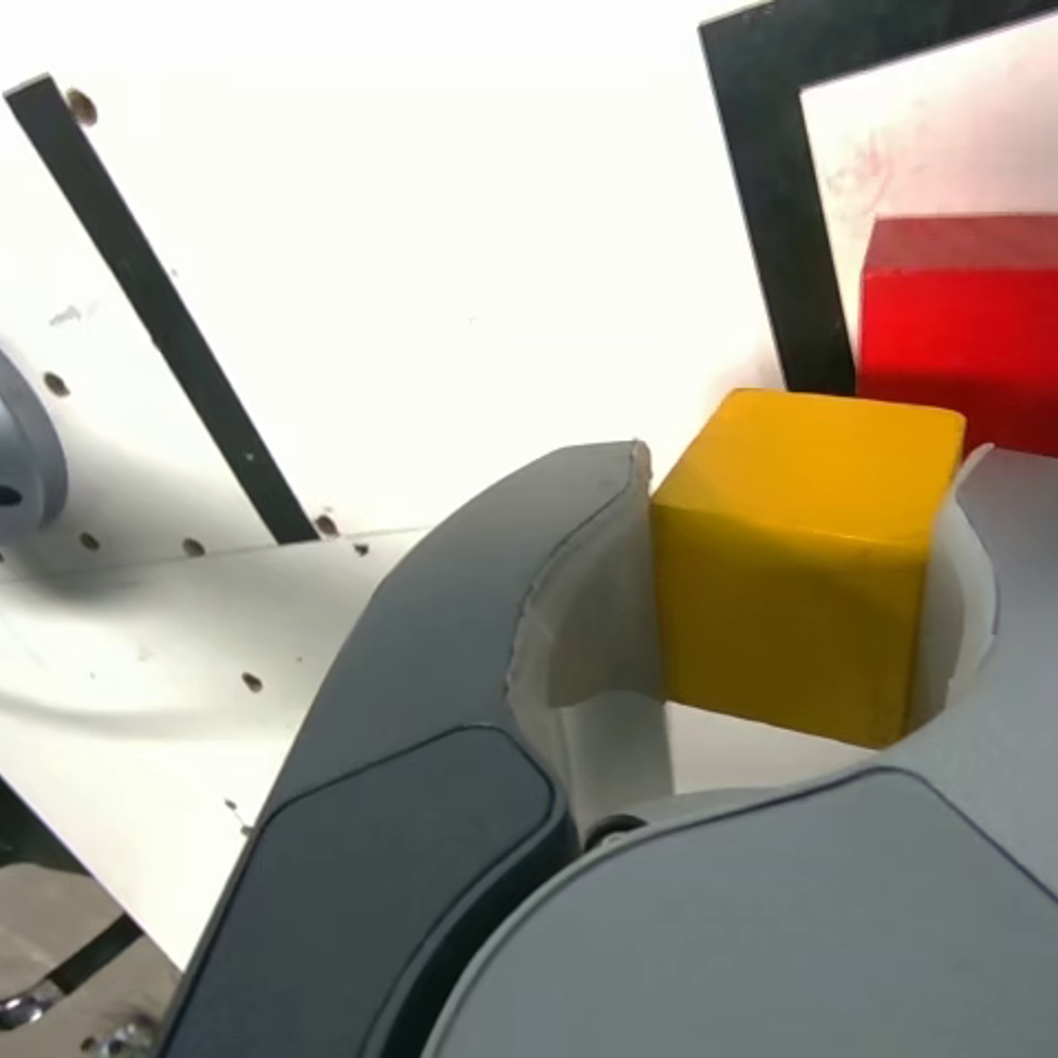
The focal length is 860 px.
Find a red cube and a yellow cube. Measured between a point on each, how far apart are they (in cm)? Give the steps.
Red cube: at (975, 322), depth ≈ 16.0 cm
Yellow cube: at (801, 563), depth ≈ 11.1 cm
Gap across the image ≈ 6.0 cm
Depth gap = 16.0 − 11.1 = 4.9 cm
Straight-line distance = √(gap across the image² + depth gap²) = √(6.0² + 4.9²) = 7.7 cm
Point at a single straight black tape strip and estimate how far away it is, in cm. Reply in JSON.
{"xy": [162, 309], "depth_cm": 26.1}
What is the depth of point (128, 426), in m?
0.293
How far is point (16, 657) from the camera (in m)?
0.396
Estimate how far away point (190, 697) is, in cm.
37.4
